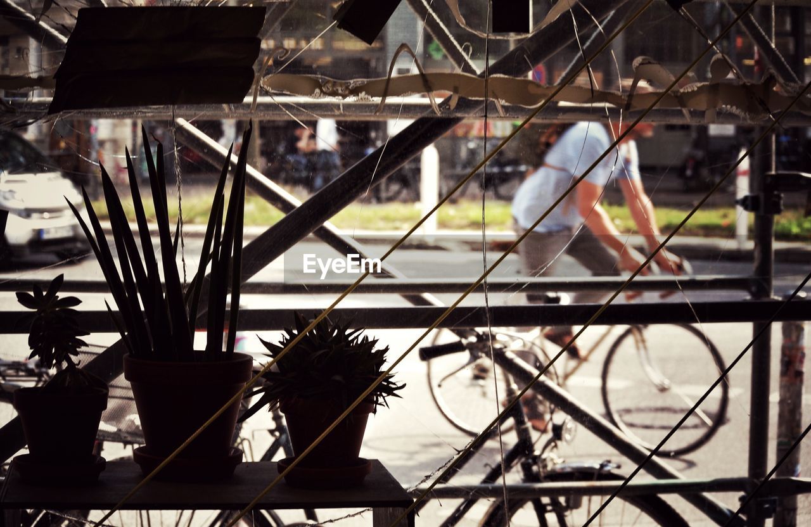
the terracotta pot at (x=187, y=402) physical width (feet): 0.4
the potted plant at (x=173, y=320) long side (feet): 1.4
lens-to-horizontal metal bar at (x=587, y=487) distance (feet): 7.5
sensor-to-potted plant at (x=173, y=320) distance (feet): 5.7
